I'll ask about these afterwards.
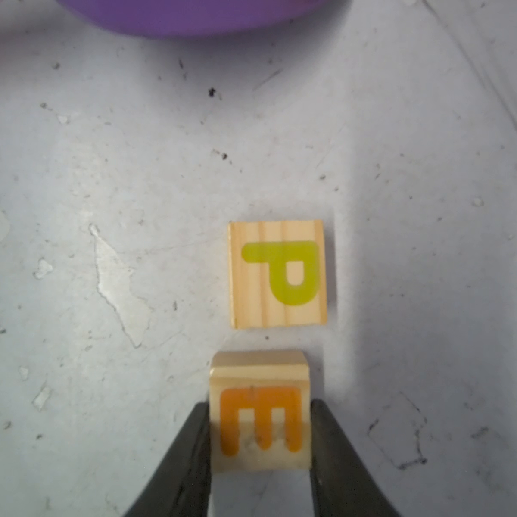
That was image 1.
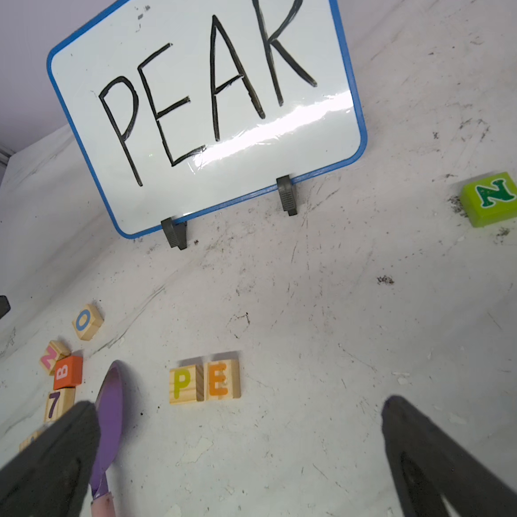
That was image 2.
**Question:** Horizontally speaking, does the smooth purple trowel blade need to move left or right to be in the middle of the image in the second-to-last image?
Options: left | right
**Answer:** right

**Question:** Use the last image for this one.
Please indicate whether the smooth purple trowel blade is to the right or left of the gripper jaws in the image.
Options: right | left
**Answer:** left

